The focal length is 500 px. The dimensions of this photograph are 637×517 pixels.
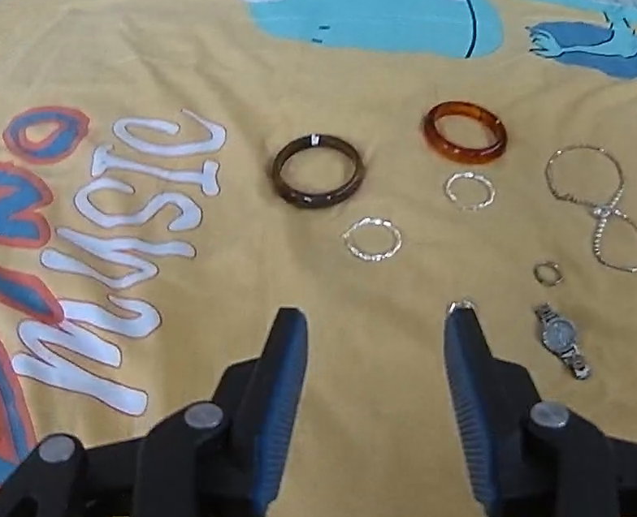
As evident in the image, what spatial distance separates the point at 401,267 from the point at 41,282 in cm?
26.1

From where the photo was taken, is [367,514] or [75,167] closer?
[367,514]

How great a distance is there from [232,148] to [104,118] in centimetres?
14.5

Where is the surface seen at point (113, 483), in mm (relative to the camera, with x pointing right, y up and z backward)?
(-36, -39, -75)

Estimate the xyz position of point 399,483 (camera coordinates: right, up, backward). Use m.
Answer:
(0.041, -0.125, -0.253)

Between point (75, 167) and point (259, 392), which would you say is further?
point (75, 167)

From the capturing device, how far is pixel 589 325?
0.306m

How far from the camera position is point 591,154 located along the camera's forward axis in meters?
0.403

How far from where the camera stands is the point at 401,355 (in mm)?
302

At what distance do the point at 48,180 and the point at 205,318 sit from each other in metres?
0.212

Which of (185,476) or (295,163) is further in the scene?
(295,163)

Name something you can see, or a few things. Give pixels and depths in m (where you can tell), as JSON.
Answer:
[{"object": "amber bangle", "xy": [465, 133]}, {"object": "chain necklace", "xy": [600, 206]}, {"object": "small ring", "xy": [548, 273]}, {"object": "dark bangle", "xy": [316, 174]}, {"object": "wristwatch", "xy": [562, 338], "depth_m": 0.299}]

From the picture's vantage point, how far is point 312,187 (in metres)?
0.396

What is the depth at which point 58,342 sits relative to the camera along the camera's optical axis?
11.64 inches

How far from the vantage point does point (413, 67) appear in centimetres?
48.1

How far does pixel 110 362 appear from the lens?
290 millimetres

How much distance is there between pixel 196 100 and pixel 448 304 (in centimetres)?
30.5

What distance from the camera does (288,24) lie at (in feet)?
1.790
